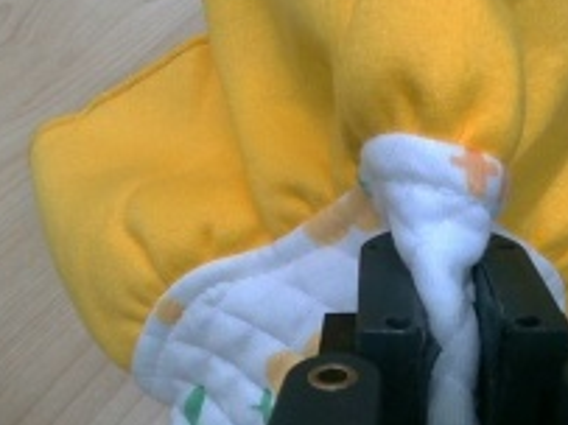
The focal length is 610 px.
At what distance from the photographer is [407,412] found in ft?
0.249

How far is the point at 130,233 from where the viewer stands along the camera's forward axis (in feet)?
0.466

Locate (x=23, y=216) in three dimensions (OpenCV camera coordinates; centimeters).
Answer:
(-10.7, 0.2, 27.2)

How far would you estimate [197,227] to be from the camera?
13.5cm

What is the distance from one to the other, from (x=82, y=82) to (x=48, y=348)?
0.121m

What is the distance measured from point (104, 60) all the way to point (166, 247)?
0.189 meters

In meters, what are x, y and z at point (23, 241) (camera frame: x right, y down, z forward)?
(-0.105, 0.013, 0.267)

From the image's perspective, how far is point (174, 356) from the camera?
136 millimetres

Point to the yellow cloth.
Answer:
[412, 65]

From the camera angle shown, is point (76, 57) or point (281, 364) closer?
point (281, 364)

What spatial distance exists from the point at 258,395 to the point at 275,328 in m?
0.016

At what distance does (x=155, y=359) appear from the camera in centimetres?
14.1

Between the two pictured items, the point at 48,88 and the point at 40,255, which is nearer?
the point at 40,255

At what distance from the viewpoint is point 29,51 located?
307 mm

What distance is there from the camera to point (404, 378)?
2.97 inches

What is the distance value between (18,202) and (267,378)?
192 millimetres

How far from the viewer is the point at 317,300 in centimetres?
10.8
